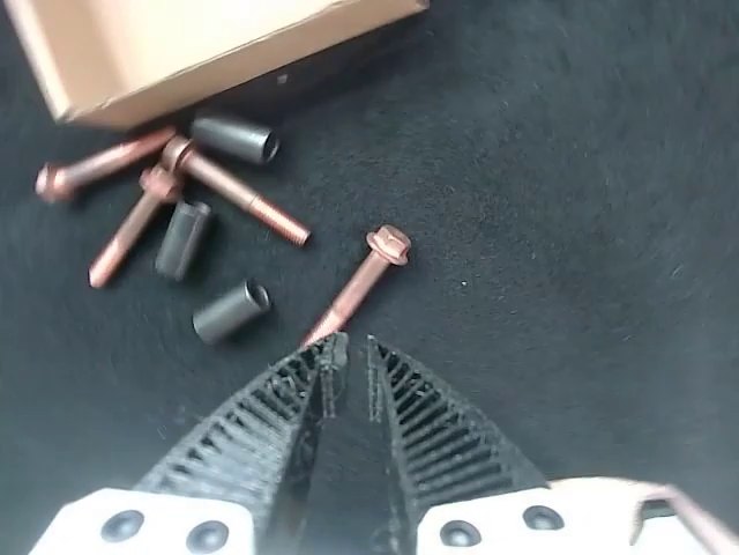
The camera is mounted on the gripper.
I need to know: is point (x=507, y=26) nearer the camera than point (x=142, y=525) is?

No.

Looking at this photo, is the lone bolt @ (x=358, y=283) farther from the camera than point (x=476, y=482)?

Yes.

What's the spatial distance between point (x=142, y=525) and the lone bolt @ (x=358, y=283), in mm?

approx 163 millimetres

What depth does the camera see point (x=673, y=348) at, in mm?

I'd estimate 209 millimetres.

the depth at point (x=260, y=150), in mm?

About 224 millimetres from the camera.

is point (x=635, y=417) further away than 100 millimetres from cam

Yes.

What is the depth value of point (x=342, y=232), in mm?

Roughly 241 millimetres.

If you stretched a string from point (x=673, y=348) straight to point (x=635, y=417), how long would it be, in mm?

It's about 33 millimetres.

